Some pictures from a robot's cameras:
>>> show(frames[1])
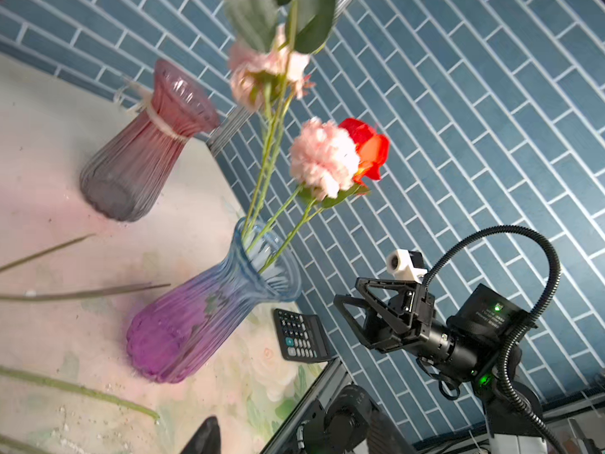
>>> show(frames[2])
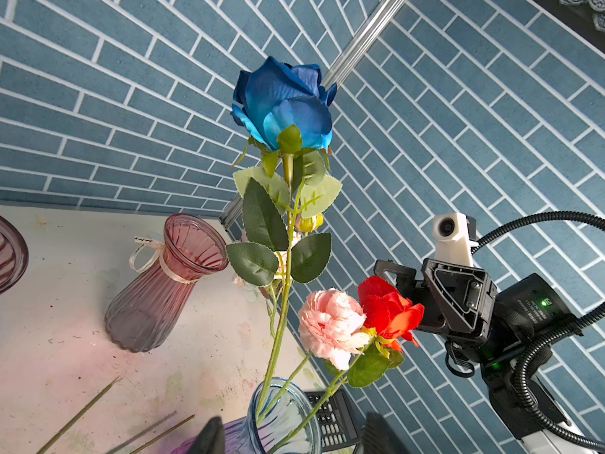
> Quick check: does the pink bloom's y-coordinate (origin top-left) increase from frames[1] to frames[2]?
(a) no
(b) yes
(b) yes
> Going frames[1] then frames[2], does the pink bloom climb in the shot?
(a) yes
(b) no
(b) no
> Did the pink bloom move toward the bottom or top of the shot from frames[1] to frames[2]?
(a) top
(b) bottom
(b) bottom
